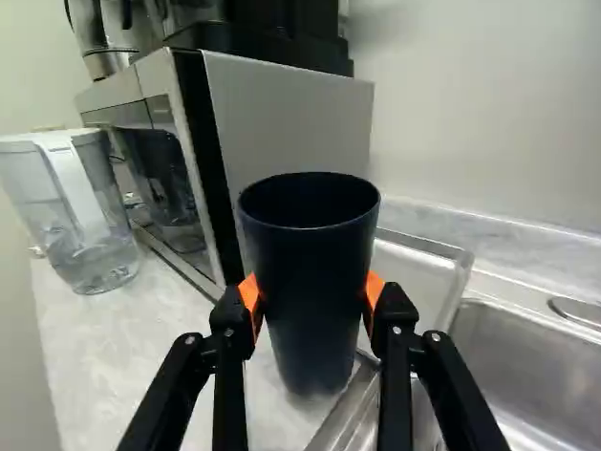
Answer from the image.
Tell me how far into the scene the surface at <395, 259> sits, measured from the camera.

About 46.6 centimetres.

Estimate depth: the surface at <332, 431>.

It's about 20.6 centimetres away.

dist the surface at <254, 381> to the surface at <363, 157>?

Somewhere around 43.0 centimetres.

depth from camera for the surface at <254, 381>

Around 25.5 centimetres.

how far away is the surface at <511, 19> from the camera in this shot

The depth is 33.2 centimetres.

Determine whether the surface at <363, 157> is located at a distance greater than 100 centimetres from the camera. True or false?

false

